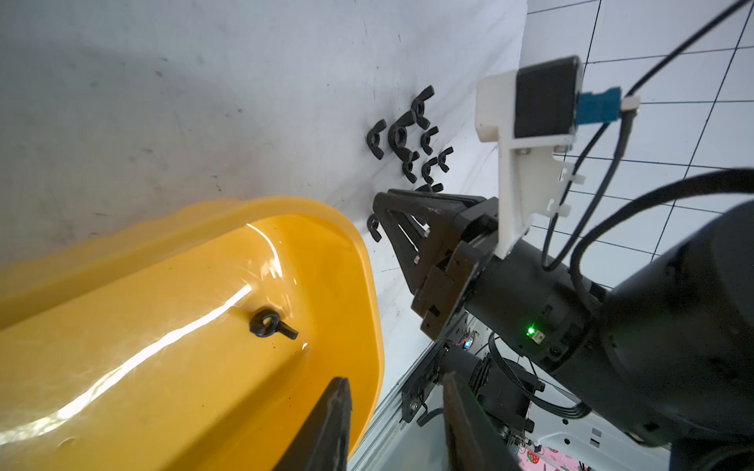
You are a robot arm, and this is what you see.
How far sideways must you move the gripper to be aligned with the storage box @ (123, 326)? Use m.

left: 0.109 m

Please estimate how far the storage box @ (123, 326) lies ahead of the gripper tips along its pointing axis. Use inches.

0.8 in

